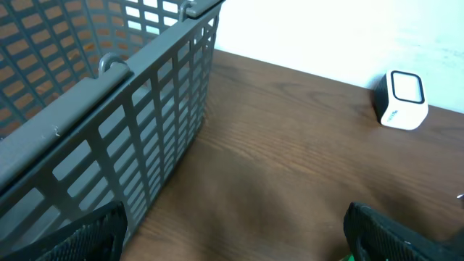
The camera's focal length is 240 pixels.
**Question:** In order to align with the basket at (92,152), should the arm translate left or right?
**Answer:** Left.

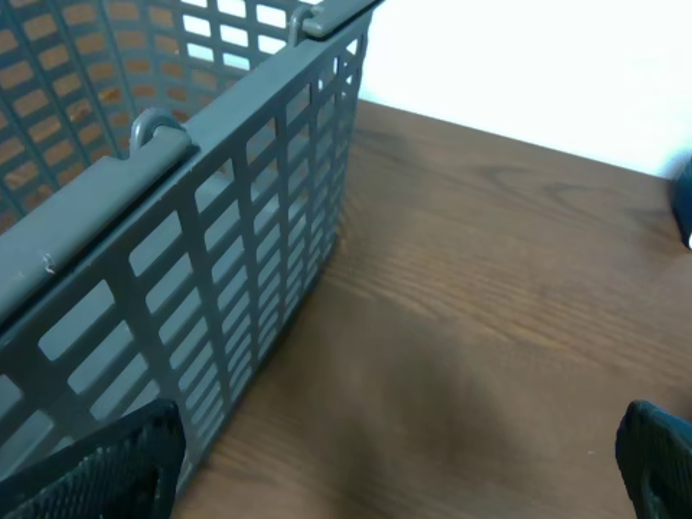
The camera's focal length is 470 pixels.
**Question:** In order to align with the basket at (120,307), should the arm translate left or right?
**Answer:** Left.

